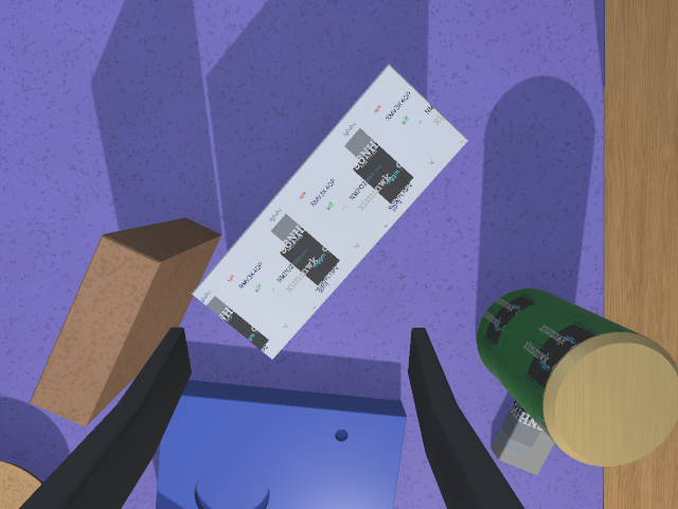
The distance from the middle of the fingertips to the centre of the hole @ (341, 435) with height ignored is 128 mm.
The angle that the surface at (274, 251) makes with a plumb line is 90 deg.
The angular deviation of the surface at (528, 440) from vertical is 90 deg.
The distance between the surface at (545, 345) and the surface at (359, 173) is 139 mm.
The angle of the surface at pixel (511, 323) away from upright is 0 deg.
